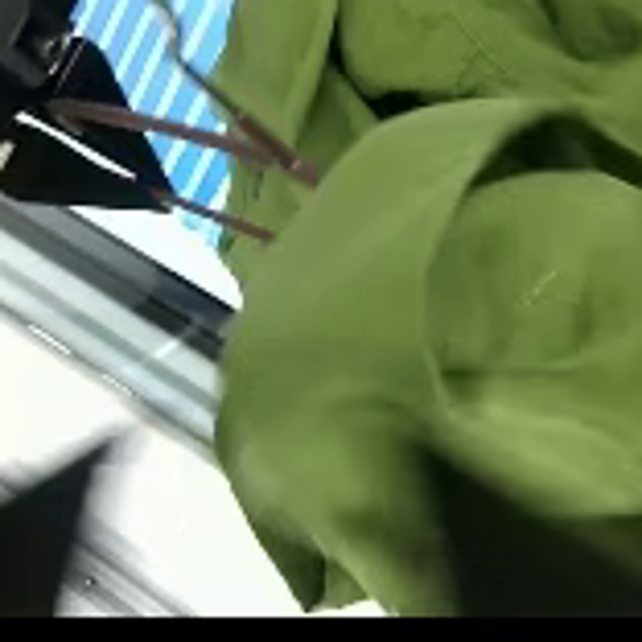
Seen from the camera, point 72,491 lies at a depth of 18.7 cm.
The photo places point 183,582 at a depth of 48.9 cm.
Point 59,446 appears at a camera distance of 51.0 cm.
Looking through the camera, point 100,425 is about 49.8 cm away.
